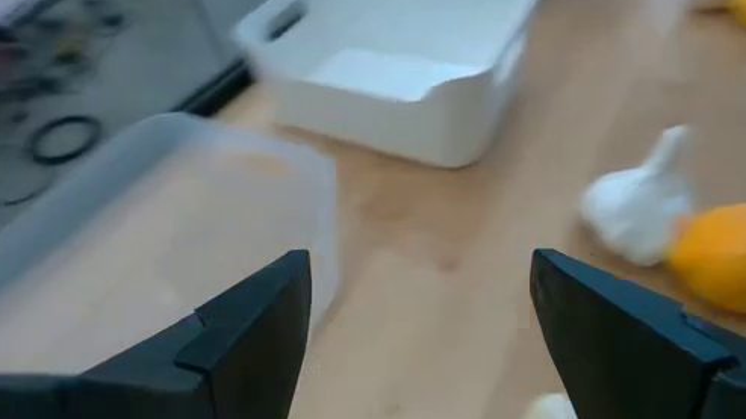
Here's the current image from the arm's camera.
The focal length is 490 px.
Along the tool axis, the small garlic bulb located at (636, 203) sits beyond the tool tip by 14.7 centimetres.
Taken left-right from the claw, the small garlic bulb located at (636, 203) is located 12.8 centimetres right.
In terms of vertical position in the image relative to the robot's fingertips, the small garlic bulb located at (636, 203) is further up.
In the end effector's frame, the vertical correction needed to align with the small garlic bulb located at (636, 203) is 3.8 centimetres down.
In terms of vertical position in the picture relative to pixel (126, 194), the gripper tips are further down.
